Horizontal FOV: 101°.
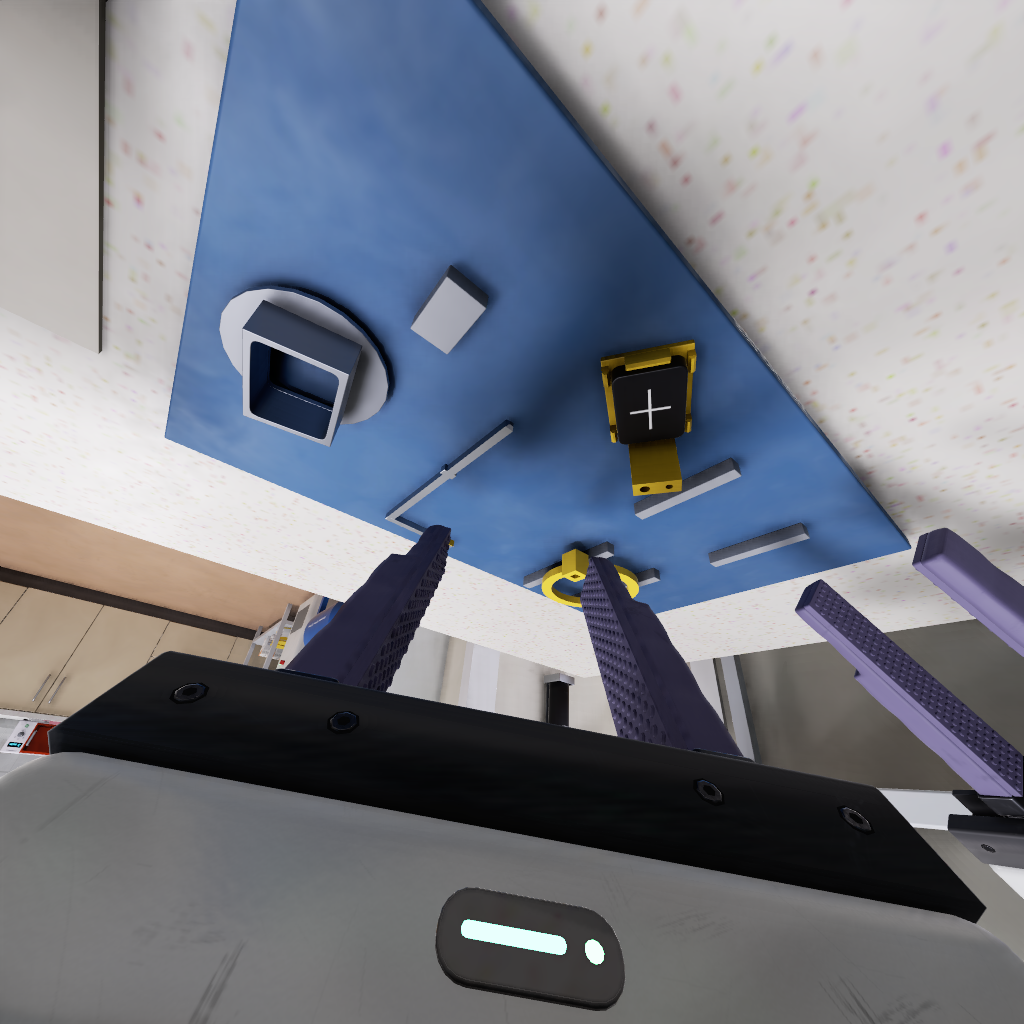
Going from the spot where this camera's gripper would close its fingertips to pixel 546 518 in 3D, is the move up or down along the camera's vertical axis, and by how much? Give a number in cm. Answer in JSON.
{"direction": "up", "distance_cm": 2.1}

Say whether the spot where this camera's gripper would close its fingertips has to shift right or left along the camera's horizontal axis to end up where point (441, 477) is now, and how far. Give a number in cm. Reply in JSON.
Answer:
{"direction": "left", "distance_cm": 4.5}

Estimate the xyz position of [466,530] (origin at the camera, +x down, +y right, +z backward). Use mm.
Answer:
(14, -34, -316)

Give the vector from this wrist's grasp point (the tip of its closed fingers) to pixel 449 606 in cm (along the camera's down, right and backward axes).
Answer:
(8.4, -7.5, -28.2)

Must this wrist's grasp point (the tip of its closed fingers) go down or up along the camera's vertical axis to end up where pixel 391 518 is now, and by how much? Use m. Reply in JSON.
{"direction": "up", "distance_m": 0.021}

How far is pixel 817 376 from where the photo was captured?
0.196 meters

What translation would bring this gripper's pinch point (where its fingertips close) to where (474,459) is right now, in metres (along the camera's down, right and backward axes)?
(-0.056, -0.024, -0.032)

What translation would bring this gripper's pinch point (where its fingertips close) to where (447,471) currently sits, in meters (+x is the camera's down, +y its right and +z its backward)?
(-0.050, -0.041, -0.044)

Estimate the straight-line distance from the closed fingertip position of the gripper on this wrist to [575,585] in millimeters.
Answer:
189

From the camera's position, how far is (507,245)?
14.8 centimetres

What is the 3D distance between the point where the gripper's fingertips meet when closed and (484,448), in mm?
67

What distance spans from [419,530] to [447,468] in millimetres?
80

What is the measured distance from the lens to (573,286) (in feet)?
0.520

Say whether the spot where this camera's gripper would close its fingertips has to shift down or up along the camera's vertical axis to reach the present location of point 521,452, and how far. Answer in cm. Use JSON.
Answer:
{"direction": "up", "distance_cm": 6.0}

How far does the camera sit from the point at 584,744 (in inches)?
2.79

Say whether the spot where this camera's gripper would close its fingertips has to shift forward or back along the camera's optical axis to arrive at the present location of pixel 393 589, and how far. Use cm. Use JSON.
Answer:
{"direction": "back", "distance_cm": 7.6}

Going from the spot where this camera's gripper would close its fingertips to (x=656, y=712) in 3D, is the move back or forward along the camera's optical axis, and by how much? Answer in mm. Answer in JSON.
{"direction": "back", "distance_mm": 105}

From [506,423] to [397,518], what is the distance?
12.9 centimetres

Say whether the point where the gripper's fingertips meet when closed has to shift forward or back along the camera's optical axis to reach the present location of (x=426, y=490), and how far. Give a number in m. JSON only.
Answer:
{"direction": "forward", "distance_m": 0.062}
